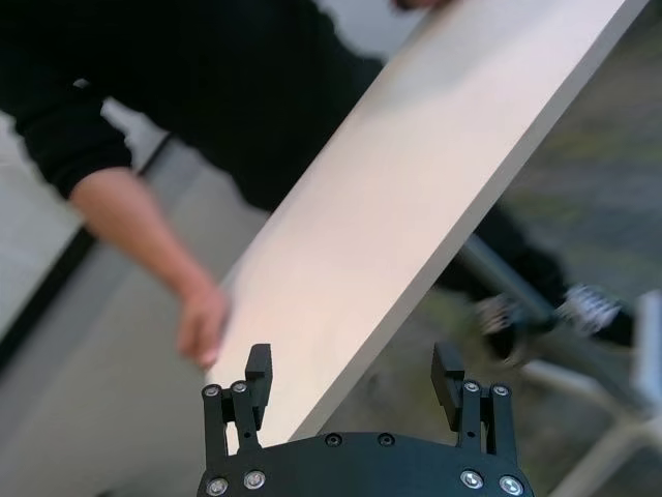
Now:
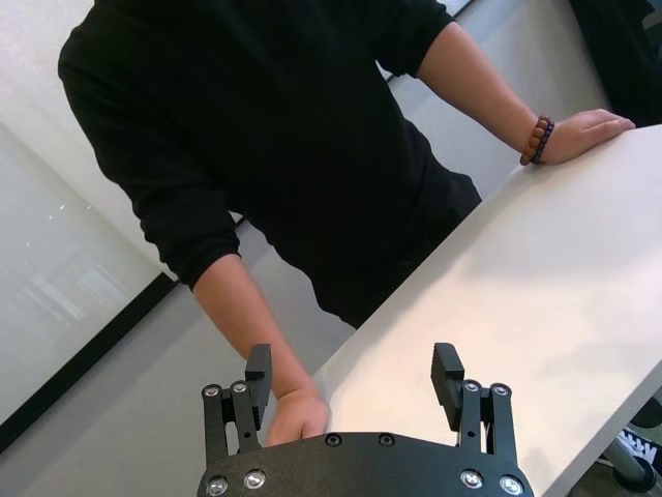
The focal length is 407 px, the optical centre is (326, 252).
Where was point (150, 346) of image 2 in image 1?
[97, 291]
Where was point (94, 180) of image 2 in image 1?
out of view
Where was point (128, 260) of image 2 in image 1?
[48, 207]
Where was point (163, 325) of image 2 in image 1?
[106, 268]
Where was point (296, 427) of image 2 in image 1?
[205, 344]
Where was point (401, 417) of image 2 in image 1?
[292, 317]
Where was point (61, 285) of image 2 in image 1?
out of view
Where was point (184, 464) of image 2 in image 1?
[162, 395]
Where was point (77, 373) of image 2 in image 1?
[26, 330]
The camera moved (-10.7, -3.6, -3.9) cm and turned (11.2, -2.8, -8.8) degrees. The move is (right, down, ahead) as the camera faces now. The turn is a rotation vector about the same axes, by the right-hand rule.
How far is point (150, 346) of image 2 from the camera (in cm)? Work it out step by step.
Same point in image 1: (97, 291)
Lens distortion: small
Corrected for the turn = (97, 291) rotated by (-11.2, 2.8, 8.8) degrees = (107, 337)
Shift in x = 107 - 150 = -43 px
Pixels from centre = 107 - 326 = -219 px
Depth = (focal length × move right - pixels from centre × move ahead) / shift = (407 × (-10.7) - (-219) × (-3.9)) / (-43) = (-4354.9 - 854.1) / (-43) = -5209 / (-43) = 121.1 cm
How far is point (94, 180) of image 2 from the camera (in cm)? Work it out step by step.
Same point in image 1: out of view, so can't triangulate
Depth by eye ≈ 109.0 cm
